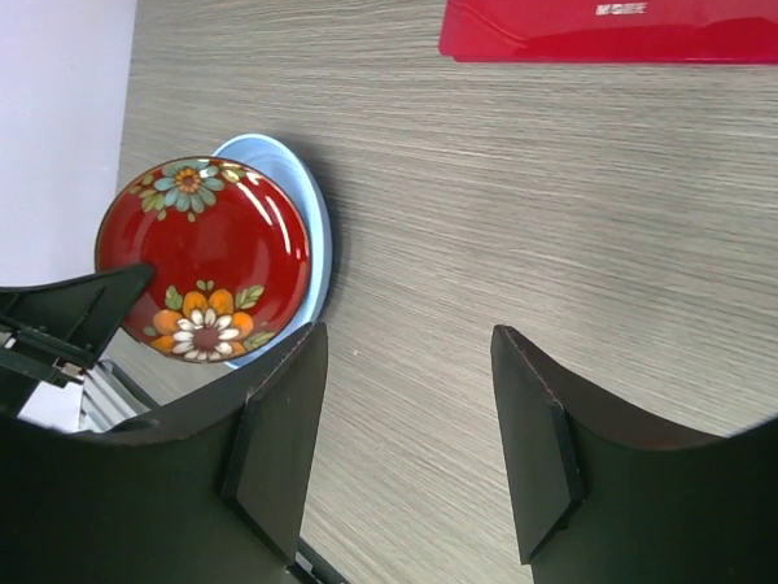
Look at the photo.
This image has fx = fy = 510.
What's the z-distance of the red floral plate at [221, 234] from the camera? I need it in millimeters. Roughly 379 millimeters from the viewpoint.
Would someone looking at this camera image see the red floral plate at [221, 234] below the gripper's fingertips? No.
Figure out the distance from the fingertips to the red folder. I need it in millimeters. About 210 millimeters.
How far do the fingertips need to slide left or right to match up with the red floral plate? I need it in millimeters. It comes to 145 millimeters left.
